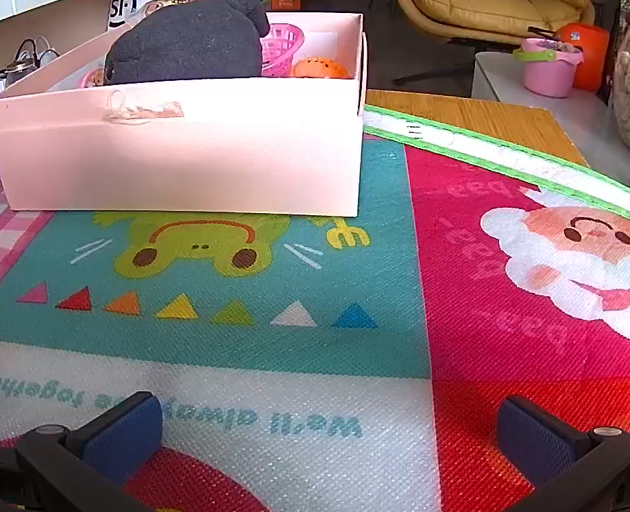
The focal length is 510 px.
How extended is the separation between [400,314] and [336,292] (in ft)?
0.088

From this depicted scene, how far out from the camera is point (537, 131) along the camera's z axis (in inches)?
14.40

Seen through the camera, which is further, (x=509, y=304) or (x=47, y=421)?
(x=509, y=304)

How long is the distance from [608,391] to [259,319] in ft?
0.422

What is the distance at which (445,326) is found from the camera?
181 mm

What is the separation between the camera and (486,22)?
154.2cm

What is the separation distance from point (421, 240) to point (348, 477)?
124 mm

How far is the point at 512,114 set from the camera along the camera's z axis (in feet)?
1.288

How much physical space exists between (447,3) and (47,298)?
1.715 m

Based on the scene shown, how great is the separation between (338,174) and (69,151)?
134 millimetres

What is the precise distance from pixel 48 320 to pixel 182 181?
0.091 metres

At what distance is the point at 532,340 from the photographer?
0.174 meters

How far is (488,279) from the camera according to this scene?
0.666 feet

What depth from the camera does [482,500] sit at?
0.407 feet

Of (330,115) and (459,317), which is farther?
(330,115)

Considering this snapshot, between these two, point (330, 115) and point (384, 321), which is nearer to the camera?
point (384, 321)

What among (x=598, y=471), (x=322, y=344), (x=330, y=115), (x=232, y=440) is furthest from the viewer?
(x=330, y=115)

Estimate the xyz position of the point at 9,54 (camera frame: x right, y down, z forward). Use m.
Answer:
(-0.965, -0.646, 1.320)

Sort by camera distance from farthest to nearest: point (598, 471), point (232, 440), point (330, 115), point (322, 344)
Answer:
point (330, 115) → point (322, 344) → point (232, 440) → point (598, 471)

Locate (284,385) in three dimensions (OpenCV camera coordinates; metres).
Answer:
(-0.010, 0.042, 0.161)

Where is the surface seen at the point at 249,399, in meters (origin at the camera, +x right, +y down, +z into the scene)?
(-0.021, 0.045, 0.156)

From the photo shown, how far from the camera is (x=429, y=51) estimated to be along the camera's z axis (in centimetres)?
261.1

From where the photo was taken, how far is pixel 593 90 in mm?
837
